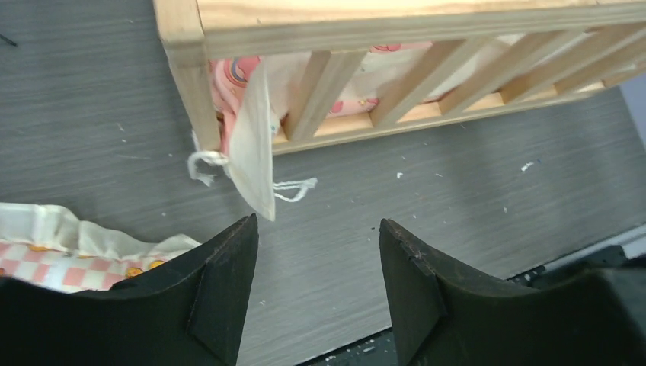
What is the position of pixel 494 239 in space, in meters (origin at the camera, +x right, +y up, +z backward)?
(0.260, -0.083, -0.495)

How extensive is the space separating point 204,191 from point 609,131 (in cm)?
70.3

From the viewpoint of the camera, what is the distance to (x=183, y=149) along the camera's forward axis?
0.409m

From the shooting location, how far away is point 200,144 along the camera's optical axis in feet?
0.854

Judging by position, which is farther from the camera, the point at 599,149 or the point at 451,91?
the point at 599,149

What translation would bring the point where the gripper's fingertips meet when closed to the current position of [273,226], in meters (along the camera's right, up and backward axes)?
(-0.060, -0.035, -0.271)

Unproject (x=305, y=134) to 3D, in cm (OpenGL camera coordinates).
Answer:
(-1.6, 4.6, -30.2)

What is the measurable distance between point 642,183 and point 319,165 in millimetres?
602

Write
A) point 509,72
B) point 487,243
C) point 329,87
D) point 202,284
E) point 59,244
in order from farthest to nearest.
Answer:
point 487,243
point 59,244
point 509,72
point 329,87
point 202,284

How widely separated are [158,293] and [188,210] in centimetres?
36.2

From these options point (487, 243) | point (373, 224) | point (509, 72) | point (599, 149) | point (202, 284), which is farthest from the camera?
point (599, 149)

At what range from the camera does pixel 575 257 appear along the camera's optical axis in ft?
1.723

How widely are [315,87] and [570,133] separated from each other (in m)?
0.566

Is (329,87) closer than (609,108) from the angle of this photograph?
Yes

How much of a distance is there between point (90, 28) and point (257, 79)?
338mm

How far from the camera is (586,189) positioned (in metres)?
0.557

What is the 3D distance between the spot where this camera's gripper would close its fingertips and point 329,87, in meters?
0.109

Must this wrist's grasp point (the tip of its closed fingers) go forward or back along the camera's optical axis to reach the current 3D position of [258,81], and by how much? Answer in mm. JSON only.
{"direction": "forward", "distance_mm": 66}

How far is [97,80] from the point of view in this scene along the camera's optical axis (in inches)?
15.71

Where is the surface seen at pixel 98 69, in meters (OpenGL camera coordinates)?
(-0.277, 0.143, -0.402)

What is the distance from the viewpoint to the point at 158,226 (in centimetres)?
38.7

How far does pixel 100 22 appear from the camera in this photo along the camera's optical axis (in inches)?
16.20

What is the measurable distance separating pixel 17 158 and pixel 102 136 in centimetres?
8.7

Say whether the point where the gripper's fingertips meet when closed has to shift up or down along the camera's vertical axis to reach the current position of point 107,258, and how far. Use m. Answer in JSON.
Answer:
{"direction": "down", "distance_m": 0.055}

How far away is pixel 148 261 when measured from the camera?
0.327m

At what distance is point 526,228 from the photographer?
51.3 cm

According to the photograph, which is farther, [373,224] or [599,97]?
[599,97]
